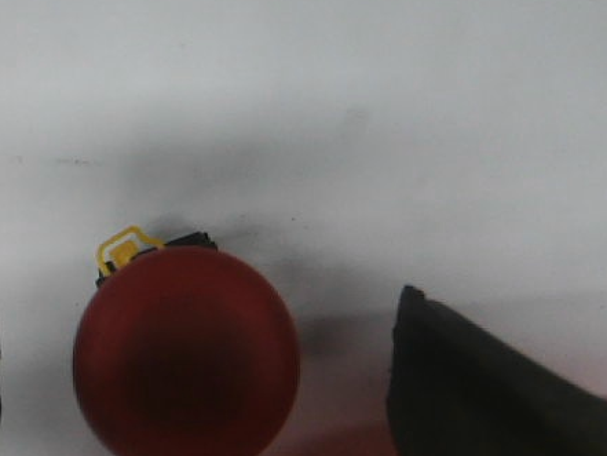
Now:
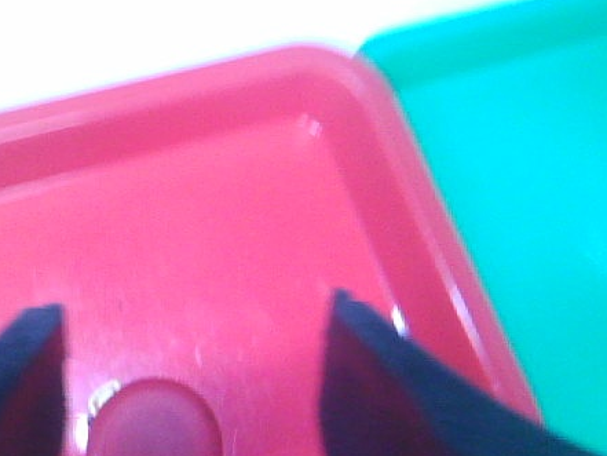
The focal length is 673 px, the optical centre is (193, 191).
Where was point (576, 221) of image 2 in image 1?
out of view
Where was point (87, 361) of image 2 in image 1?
out of view
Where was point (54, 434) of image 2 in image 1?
on the gripper
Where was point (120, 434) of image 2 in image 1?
out of view
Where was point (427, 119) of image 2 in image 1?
out of view
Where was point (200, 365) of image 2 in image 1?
out of view
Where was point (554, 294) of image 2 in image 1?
out of view
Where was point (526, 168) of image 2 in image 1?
out of view
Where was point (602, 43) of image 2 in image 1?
out of view
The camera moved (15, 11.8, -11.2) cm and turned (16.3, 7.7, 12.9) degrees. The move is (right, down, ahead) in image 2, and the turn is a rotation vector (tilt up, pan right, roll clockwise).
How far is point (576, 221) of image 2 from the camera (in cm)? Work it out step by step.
Match in image 1: out of view, so can't triangulate
Depth: about 31.4 cm
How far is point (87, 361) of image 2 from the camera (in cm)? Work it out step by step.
Match in image 1: out of view, so can't triangulate
Depth: about 26.1 cm
